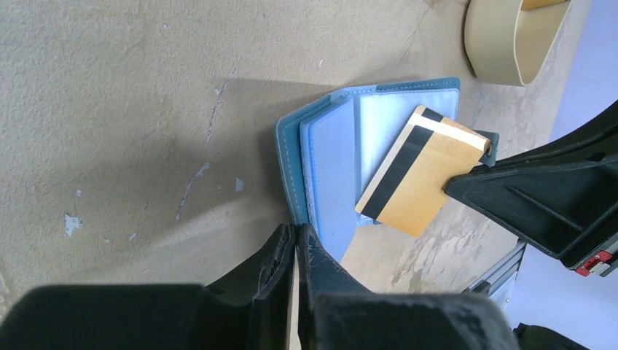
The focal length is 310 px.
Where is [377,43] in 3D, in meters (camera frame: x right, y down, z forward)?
(0.041, -0.087, 0.201)

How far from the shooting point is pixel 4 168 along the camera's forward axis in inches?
4.01

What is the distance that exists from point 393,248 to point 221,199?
189mm

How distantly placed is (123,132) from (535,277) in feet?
2.581

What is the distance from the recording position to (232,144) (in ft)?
0.505

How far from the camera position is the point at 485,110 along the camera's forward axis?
343 millimetres

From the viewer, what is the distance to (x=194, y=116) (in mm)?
138

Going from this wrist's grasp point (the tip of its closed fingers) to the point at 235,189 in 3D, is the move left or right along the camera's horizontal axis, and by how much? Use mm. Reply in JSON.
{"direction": "left", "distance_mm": 33}

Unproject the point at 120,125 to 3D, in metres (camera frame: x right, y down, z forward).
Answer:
(-0.075, -0.020, 0.120)

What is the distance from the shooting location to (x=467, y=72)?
0.292 meters

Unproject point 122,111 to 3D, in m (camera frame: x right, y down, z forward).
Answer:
(-0.073, -0.026, 0.119)

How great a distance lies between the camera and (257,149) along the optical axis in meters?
0.164

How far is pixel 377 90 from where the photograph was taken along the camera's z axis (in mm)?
186

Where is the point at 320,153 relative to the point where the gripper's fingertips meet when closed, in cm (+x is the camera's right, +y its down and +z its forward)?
(1.1, -3.6, -0.5)

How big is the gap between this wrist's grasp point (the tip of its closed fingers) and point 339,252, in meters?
0.048

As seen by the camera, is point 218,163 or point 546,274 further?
point 546,274

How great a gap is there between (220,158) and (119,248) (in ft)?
0.190

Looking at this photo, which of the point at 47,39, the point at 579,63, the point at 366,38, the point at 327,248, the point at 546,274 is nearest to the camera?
the point at 47,39

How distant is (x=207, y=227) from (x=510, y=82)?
0.907 feet

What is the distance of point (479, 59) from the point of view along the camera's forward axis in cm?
26.6

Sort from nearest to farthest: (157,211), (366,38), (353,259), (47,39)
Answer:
(47,39)
(157,211)
(366,38)
(353,259)

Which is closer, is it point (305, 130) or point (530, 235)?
point (305, 130)

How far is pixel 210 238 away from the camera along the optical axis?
16.0 cm

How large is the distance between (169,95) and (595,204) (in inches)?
9.39

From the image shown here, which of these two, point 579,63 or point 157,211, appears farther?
point 579,63

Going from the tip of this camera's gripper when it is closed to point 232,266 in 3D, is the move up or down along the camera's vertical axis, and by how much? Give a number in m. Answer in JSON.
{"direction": "down", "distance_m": 0.024}

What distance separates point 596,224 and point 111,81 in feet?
0.843
